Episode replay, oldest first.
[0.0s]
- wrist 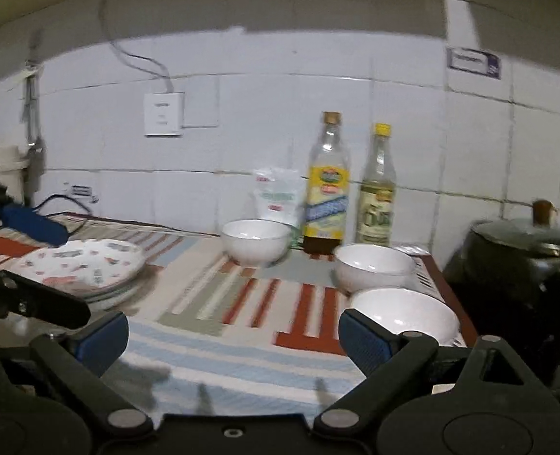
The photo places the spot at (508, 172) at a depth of 633 mm.
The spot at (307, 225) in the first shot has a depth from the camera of 662 mm.
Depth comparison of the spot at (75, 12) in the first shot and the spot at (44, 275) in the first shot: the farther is the spot at (75, 12) in the first shot.
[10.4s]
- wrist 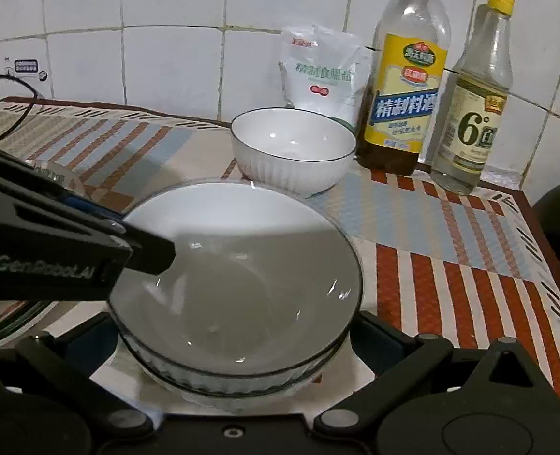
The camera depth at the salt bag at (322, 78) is 398 mm.
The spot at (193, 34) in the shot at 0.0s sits 663 mm from the camera.
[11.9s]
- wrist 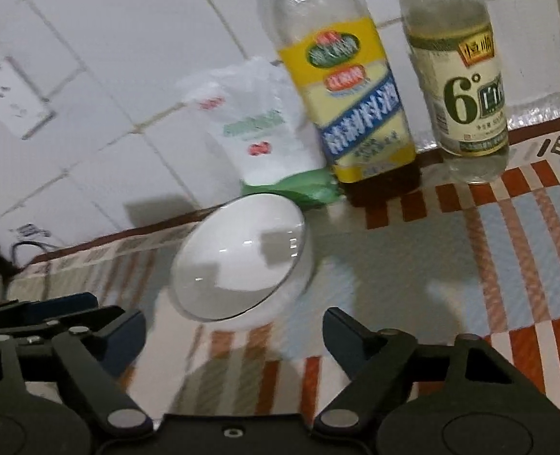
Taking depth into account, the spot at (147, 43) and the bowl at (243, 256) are 222 mm apart.
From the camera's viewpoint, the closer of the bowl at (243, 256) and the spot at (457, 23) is the spot at (457, 23).
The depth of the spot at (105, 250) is 476 mm.
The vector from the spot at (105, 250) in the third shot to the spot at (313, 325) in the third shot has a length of 356 mm.
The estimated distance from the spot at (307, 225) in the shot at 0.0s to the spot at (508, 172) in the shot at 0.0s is 443 mm.
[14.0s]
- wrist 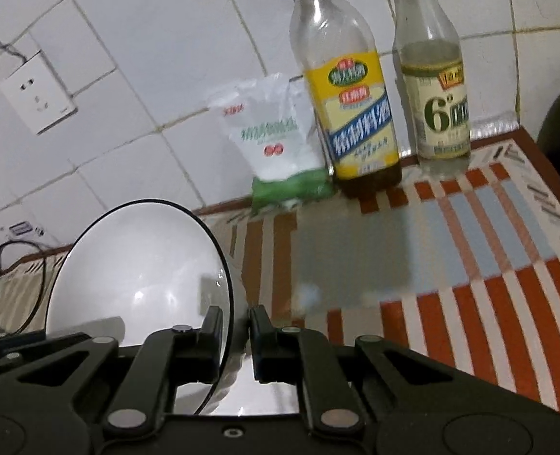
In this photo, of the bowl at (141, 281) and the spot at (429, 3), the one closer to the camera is the bowl at (141, 281).
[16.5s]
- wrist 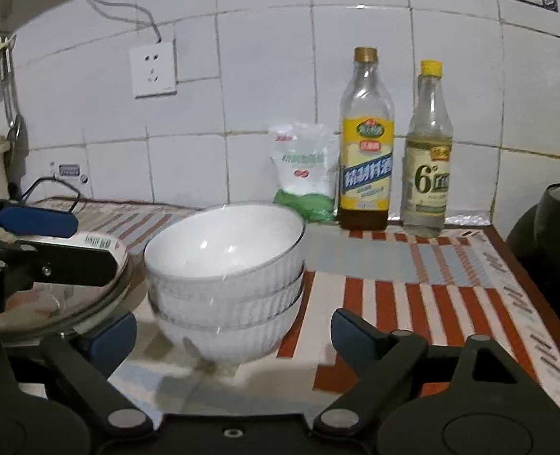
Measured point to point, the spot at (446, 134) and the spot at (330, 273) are 255 mm apart.
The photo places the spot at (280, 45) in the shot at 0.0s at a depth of 647 mm.
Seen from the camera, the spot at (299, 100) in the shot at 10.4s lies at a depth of 405 mm.
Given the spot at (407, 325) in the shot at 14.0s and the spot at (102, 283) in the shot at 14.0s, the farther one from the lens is the spot at (407, 325) in the shot at 14.0s.
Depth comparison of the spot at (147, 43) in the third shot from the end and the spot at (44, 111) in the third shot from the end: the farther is the spot at (44, 111) in the third shot from the end.
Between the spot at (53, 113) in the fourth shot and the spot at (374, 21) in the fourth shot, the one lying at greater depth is the spot at (53, 113) in the fourth shot.
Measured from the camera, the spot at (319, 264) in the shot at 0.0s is 625 mm away.
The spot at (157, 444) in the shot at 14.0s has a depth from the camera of 49 mm.
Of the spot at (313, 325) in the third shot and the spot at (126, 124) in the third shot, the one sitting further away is the spot at (126, 124) in the third shot.
